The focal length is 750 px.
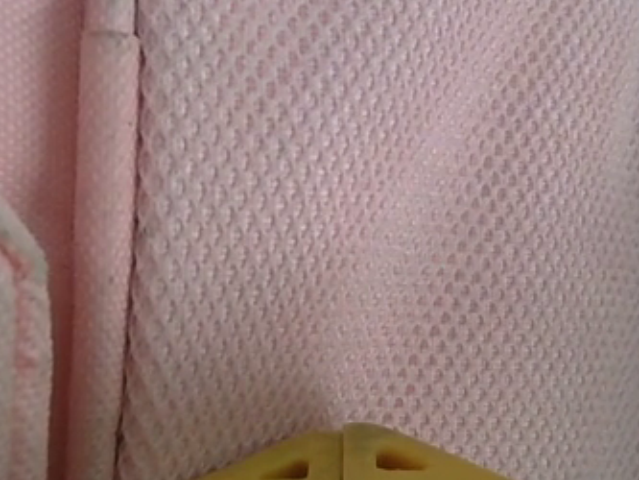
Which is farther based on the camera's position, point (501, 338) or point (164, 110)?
point (501, 338)

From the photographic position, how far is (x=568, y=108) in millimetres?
104

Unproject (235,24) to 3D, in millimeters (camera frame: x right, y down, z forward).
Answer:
(-9, -23, 78)

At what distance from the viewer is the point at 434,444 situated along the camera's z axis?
0.098m

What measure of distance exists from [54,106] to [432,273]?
5.0cm

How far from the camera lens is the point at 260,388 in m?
0.083

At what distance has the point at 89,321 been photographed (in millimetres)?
74

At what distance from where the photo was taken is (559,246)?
0.105 metres

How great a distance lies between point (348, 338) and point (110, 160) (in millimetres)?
35

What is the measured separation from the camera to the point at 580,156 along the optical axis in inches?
4.17

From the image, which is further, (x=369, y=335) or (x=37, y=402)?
(x=369, y=335)

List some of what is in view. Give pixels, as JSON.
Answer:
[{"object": "pink mesh panel", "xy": [415, 75]}]

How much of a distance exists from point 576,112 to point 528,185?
0.045ft

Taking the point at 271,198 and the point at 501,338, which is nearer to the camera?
the point at 271,198

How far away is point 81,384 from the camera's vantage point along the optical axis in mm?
74

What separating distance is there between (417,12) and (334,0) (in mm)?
12

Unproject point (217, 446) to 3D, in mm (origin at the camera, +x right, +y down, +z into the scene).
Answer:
(-11, 22, 82)

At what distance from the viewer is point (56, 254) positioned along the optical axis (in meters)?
0.074
